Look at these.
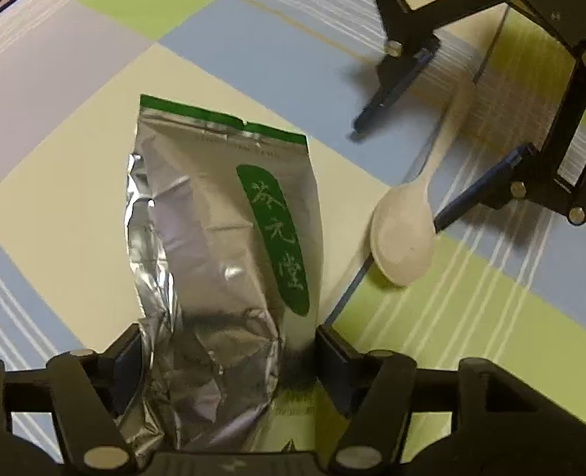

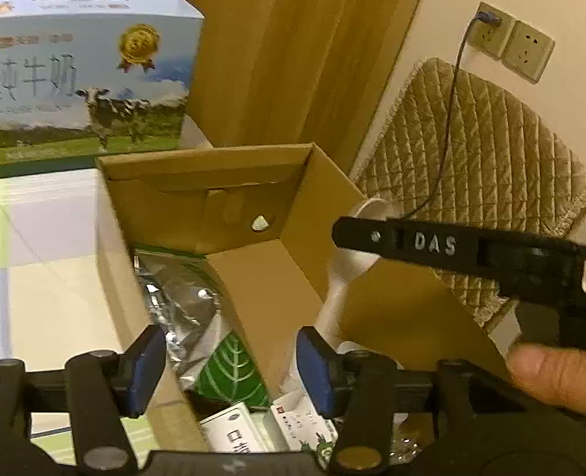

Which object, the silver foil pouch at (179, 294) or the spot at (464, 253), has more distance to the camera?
silver foil pouch at (179, 294)
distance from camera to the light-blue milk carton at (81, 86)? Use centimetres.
40.6
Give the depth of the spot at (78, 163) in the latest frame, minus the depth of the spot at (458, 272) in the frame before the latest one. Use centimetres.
28.1
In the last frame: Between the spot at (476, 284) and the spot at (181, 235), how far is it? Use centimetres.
53.9
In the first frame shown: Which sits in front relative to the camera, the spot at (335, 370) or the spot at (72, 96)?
spot at (335, 370)
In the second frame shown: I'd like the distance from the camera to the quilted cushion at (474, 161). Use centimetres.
70.7
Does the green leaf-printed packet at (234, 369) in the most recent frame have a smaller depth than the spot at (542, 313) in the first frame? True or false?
false
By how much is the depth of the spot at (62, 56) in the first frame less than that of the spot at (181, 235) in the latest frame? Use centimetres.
18.0
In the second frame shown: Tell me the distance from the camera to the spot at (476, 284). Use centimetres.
71.2
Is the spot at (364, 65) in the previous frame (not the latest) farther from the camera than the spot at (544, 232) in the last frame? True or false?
false
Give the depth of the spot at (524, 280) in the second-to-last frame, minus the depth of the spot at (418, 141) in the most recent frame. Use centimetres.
-59.5
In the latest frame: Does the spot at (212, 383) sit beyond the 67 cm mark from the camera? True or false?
false
